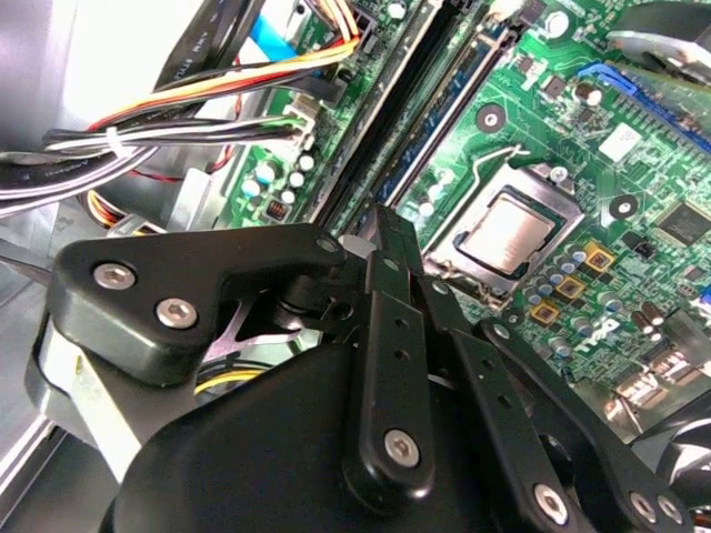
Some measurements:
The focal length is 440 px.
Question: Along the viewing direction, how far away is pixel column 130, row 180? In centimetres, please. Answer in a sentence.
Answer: The distance between the lens and pixel column 130, row 180 is 21.5 cm.

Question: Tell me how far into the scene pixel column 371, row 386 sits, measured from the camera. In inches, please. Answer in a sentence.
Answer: In camera coordinates, pixel column 371, row 386 has a depth of 2.9 in.

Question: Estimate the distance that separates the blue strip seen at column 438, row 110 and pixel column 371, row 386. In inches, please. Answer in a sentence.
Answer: The actual distance between the blue strip seen at column 438, row 110 and pixel column 371, row 386 is close to 4.7 in.

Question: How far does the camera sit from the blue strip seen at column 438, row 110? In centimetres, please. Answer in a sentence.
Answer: Seen from the camera, the blue strip seen at column 438, row 110 lies at a depth of 16.2 cm.

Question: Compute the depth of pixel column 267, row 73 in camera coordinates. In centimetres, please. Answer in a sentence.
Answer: From the viewpoint of this photo, pixel column 267, row 73 is 12.8 cm away.

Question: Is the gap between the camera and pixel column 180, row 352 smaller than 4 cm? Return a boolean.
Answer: false

